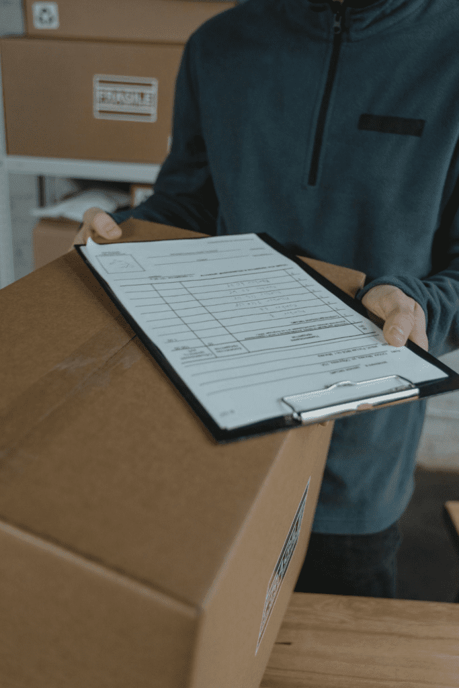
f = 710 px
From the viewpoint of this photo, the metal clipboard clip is 59.8 cm away.
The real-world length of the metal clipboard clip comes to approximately 10.8 cm.
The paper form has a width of 16.8 cm.
